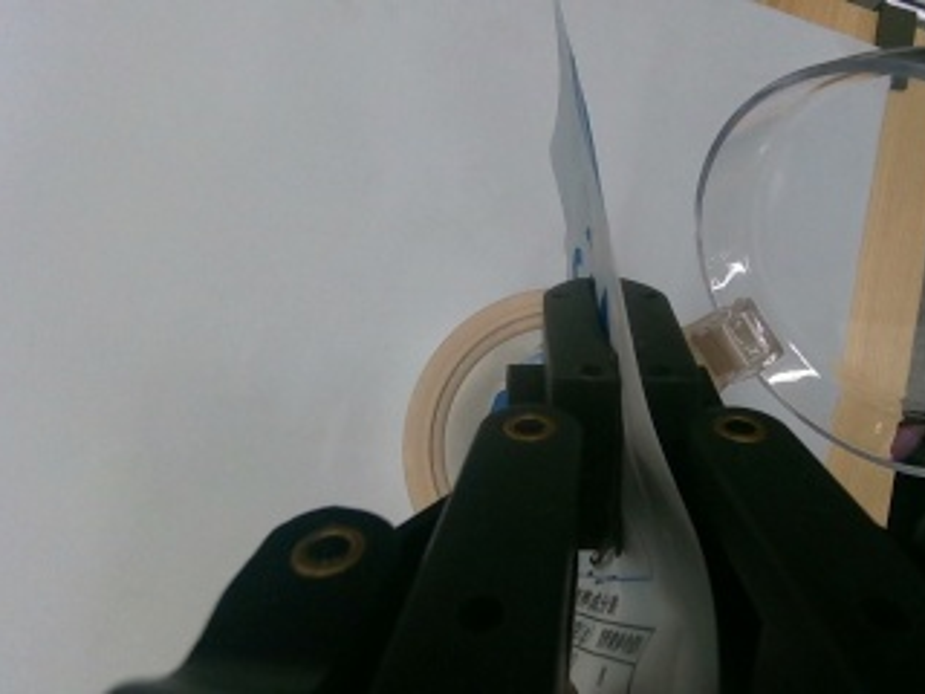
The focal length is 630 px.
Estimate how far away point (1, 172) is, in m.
0.233
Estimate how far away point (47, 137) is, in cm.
23.8
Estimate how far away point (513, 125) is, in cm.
26.6
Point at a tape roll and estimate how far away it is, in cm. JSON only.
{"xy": [504, 322], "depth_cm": 15.7}
